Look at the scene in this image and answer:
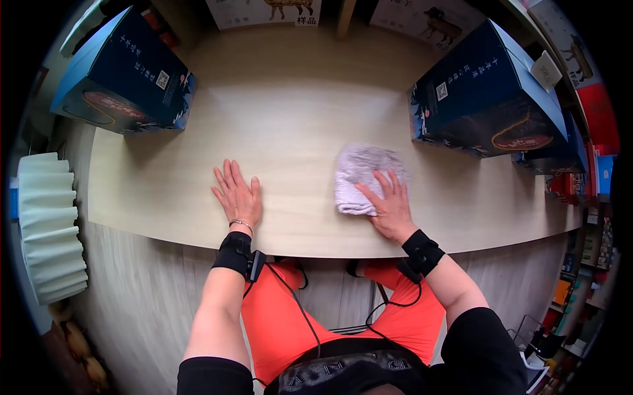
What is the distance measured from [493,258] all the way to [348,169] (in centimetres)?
128.9

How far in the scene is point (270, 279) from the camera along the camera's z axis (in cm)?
44.8

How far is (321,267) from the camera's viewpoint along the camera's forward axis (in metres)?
0.871

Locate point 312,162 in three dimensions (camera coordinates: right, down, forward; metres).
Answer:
(-0.014, -0.090, 0.456)

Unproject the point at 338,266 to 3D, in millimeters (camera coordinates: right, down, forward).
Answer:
(89, 292, 878)

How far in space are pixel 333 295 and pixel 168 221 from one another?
77.1cm

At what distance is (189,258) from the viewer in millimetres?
826

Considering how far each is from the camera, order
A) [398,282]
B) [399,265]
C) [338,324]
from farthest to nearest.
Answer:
[338,324], [398,282], [399,265]

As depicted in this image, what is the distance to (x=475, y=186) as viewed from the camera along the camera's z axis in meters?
0.505

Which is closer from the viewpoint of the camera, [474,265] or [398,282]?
[398,282]

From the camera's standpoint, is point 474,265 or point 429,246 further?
point 474,265

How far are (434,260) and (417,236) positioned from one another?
0.068 m

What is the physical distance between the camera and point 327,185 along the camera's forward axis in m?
0.454

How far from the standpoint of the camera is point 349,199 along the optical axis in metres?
0.414

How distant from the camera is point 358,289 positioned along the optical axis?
88.7 cm

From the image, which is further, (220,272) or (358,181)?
(358,181)

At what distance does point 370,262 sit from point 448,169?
43.9 cm

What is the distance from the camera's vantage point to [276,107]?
45.2cm

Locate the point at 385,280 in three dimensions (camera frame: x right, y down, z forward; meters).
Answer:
(0.225, 0.268, 0.623)

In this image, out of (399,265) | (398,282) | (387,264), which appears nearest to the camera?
(399,265)

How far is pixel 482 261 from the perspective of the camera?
0.943 m

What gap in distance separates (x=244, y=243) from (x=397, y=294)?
1.392 ft

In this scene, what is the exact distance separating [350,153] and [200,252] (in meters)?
0.833
